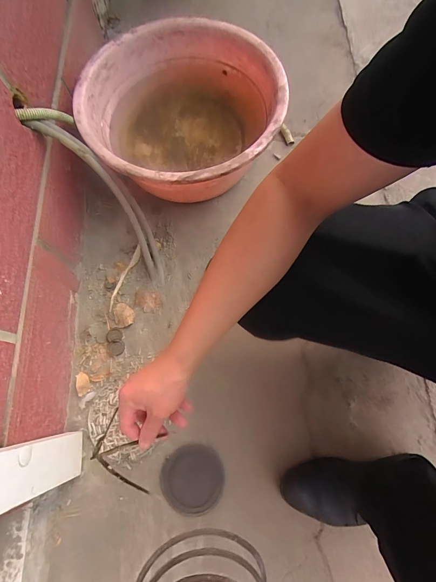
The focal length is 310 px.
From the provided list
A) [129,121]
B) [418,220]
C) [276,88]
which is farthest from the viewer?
[129,121]

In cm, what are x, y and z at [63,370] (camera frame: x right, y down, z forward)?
(-32.0, 16.4, 65.0)

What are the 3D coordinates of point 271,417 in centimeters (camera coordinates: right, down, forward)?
(11.0, 26.2, 65.1)

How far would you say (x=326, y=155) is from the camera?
0.970 ft

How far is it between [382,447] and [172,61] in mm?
1041

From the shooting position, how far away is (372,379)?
0.65 metres

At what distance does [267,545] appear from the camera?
0.58m

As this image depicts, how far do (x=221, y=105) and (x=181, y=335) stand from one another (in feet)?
2.30

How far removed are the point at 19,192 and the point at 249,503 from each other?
71.4 centimetres

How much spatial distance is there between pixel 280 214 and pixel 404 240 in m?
0.16

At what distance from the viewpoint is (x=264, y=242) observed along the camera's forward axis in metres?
0.36

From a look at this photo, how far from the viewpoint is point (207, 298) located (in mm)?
381

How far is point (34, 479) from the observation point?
48.6 centimetres

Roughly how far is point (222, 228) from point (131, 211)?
231 millimetres

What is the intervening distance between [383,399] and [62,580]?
69.7 cm

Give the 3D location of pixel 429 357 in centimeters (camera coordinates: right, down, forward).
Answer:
(25.2, 7.9, 37.5)

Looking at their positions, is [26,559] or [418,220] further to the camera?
[26,559]

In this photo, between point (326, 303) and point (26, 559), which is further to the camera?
point (26, 559)

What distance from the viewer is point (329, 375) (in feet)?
2.13

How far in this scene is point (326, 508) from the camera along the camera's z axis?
549mm

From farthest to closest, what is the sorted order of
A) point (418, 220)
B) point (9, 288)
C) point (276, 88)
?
point (276, 88), point (9, 288), point (418, 220)

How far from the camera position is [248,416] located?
25.65 inches

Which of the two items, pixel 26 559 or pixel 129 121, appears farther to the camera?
pixel 129 121
